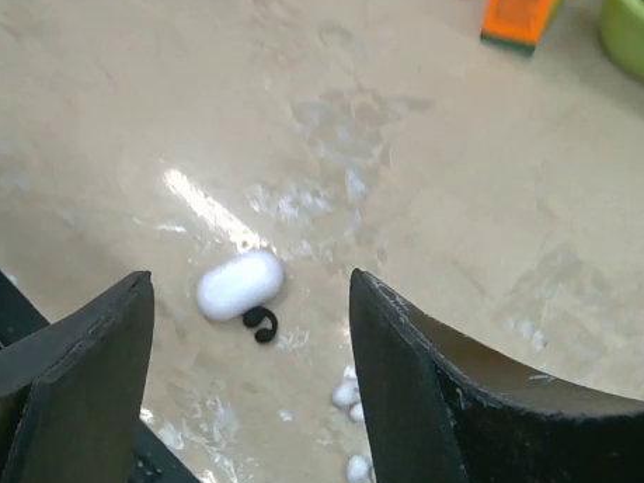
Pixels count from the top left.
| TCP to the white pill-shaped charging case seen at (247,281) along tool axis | 14 cm |
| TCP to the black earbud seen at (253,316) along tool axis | 12 cm |
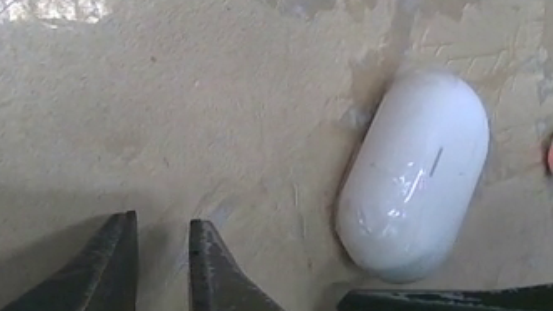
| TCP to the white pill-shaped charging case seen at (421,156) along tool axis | 3 cm |
